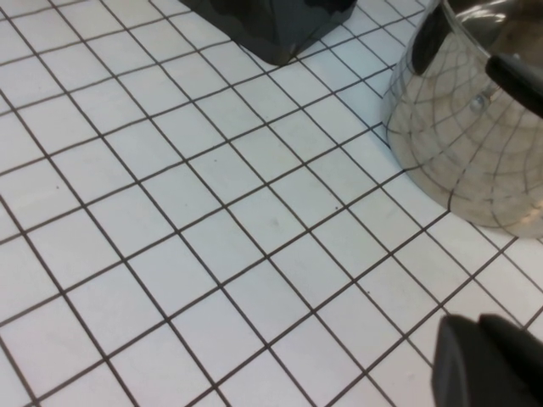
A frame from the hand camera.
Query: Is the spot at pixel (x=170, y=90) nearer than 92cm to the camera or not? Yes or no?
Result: Yes
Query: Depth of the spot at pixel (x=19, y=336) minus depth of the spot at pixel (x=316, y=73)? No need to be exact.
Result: Approximately -18cm
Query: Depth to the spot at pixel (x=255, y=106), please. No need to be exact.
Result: Approximately 42cm
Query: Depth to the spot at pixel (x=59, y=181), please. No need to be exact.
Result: Approximately 34cm
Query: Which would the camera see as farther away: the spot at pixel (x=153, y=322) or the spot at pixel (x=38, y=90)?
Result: The spot at pixel (x=38, y=90)
